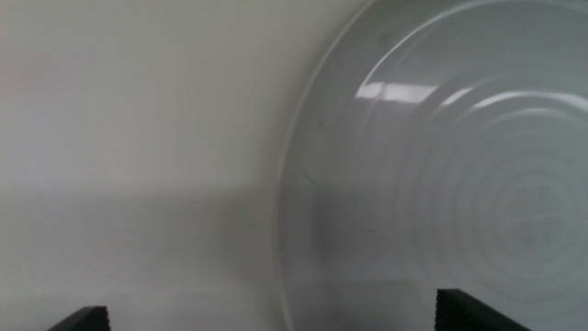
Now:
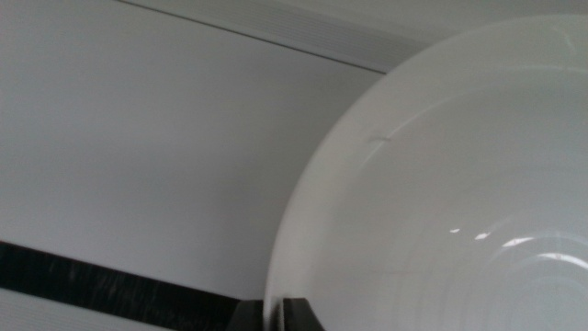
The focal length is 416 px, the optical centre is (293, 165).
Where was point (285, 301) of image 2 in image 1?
on the gripper
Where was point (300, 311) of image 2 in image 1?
on the gripper
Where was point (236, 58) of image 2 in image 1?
out of view
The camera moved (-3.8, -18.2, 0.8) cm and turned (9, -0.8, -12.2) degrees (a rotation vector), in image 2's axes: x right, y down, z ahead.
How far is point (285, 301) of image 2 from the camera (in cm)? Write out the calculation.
Same point in image 1: it moves with the camera, so can't triangulate
Depth ≈ 10.8 cm
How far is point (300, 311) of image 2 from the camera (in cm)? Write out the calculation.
Same point in image 1: it moves with the camera, so can't triangulate
Depth ≈ 10.0 cm
